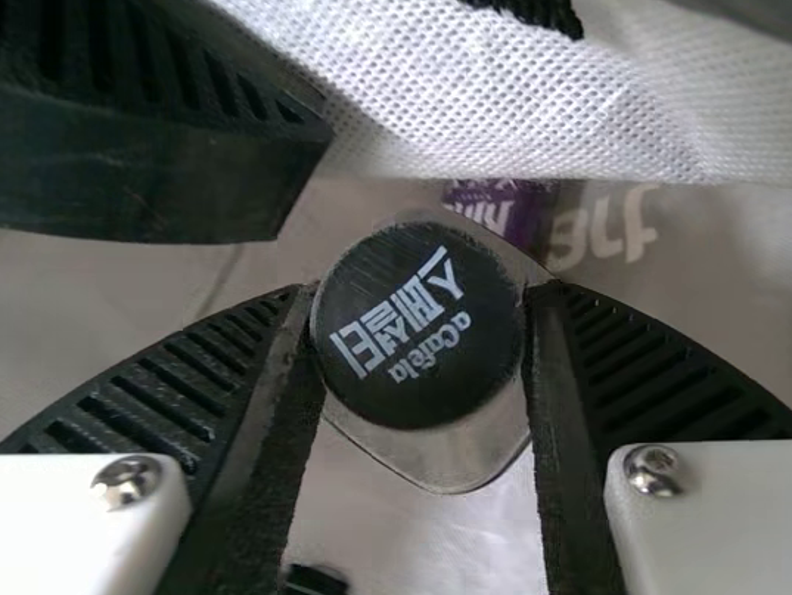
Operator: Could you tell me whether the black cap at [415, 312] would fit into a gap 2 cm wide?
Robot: no
